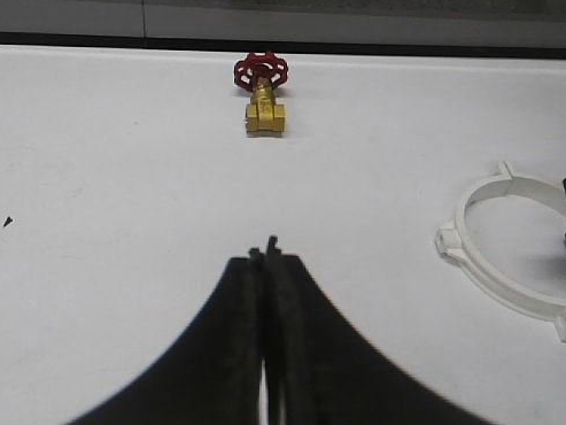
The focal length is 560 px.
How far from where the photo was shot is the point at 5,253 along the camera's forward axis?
392mm

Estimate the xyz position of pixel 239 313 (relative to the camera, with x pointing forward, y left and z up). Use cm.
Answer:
(9.9, 0.8, -1.7)

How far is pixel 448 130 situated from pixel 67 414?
1.290 ft

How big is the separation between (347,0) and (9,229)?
373 mm

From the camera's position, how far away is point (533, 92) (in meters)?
0.584

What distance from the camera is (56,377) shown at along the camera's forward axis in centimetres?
34.1

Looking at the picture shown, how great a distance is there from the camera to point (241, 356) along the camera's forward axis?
0.274 ft

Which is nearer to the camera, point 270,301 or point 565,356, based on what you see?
point 270,301

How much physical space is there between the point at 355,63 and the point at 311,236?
9.50 inches

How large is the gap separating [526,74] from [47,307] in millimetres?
520

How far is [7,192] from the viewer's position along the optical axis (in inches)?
16.83

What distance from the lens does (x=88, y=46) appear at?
56.5 centimetres

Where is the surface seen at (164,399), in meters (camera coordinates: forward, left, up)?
(0.071, 0.014, -0.023)

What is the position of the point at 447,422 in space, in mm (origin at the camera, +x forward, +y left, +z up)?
(67, -18, -23)

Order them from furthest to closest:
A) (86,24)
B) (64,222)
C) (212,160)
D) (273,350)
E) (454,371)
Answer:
(86,24) > (212,160) > (64,222) > (454,371) > (273,350)

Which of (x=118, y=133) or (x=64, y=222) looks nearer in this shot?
(x=64, y=222)

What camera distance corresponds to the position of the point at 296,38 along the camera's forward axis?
0.585 meters

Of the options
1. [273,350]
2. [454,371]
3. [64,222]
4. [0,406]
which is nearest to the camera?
[273,350]

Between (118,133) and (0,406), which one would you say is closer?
(0,406)

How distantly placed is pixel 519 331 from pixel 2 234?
0.364m

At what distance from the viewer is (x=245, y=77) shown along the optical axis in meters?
0.528

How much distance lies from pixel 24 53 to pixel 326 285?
1.255 feet

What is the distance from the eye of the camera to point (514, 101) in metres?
0.571
